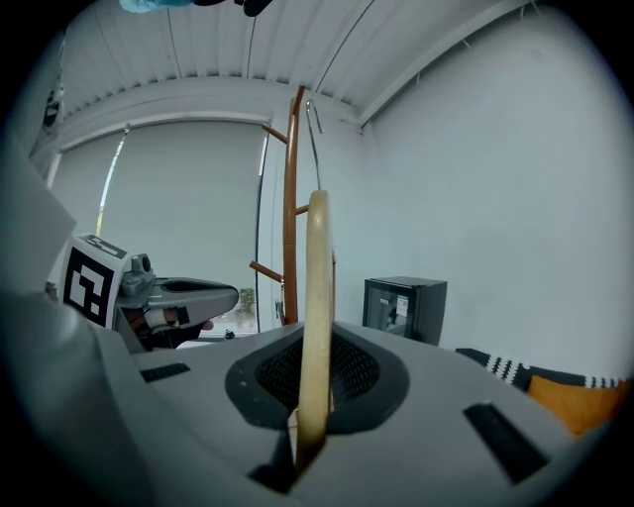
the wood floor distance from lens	No wood floor visible.
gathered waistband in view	No.
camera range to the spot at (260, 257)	107 centimeters.
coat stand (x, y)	(293, 219)
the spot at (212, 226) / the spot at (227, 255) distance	29 centimeters.
